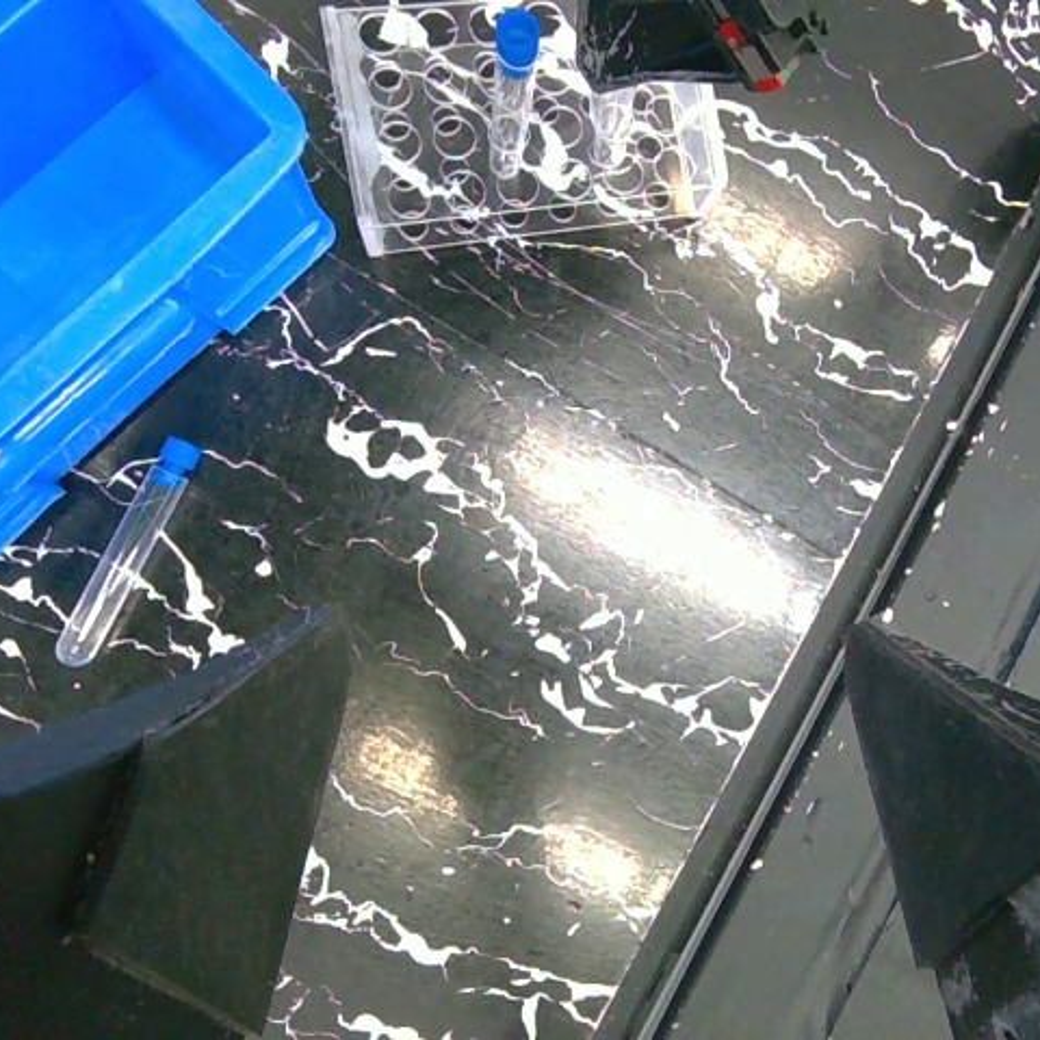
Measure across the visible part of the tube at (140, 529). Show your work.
Physical span ≈ 8.9 cm
Endpoints: (71, 665), (186, 442)
Span in the image = √((186 - 71)² + (665 - 442)²) = 251 px
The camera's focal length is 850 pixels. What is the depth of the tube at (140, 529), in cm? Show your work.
Depth = focal length · physical span / span in the image = 850 · 8.9 / 251 = 30.1 cm
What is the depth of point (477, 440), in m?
0.323
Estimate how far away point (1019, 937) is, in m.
0.090
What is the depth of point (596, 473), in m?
0.330
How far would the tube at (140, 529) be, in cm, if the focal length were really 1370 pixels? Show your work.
Depth = focal length · physical span / span in the image = 1370 · 8.9 / 251 = 48.6 cm
